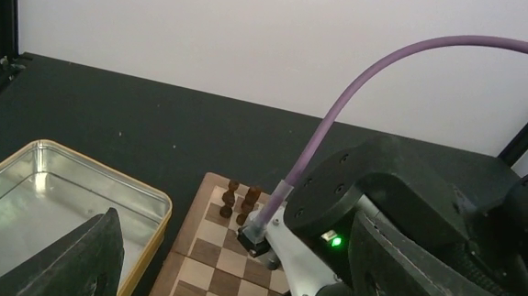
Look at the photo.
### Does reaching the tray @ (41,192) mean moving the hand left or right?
Left

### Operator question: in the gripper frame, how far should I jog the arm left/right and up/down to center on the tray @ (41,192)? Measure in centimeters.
23.5 cm to the left, 20.0 cm down

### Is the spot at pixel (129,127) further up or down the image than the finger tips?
Up

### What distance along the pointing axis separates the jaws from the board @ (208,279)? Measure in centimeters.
18.7 cm

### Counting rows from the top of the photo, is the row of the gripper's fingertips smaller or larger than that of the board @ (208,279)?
Smaller

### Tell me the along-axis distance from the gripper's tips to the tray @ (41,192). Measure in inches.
10.5 in

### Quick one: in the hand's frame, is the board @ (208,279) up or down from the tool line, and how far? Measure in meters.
0.247 m down

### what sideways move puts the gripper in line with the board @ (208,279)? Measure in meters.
0.031 m to the left

